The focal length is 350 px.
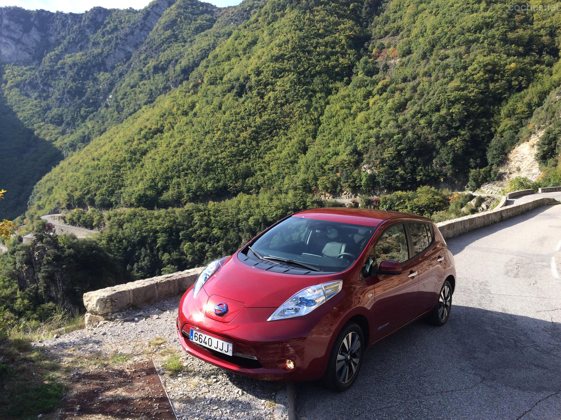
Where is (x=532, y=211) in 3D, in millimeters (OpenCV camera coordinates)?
(13045, 67, 18328)

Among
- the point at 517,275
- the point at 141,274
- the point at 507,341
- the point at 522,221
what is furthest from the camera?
the point at 141,274

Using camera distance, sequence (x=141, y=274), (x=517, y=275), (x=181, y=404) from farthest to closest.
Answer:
(x=141, y=274), (x=517, y=275), (x=181, y=404)

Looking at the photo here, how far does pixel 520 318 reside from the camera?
203 inches

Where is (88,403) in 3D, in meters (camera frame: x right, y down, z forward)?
(-1.45, 1.47, 2.68)

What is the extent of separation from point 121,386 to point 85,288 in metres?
31.4

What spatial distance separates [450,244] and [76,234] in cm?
7799

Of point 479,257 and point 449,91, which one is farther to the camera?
point 449,91

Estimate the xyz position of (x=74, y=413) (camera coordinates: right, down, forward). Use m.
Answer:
(-1.47, 1.46, 2.53)

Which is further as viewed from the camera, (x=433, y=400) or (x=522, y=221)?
(x=522, y=221)

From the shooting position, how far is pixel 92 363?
3408mm

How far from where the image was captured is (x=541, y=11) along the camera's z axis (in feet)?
218

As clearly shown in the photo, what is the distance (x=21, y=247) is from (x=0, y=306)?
26.5 m

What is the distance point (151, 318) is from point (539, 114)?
196 feet

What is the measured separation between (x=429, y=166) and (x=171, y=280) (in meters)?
61.5

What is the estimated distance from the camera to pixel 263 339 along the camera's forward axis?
109 inches

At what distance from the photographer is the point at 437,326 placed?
189 inches

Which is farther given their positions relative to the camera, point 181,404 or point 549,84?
point 549,84

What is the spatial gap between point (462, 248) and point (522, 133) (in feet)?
172

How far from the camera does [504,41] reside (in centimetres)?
6562

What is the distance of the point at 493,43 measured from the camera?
66.1 m

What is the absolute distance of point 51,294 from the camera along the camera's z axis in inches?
1131

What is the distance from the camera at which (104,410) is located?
2.61 meters
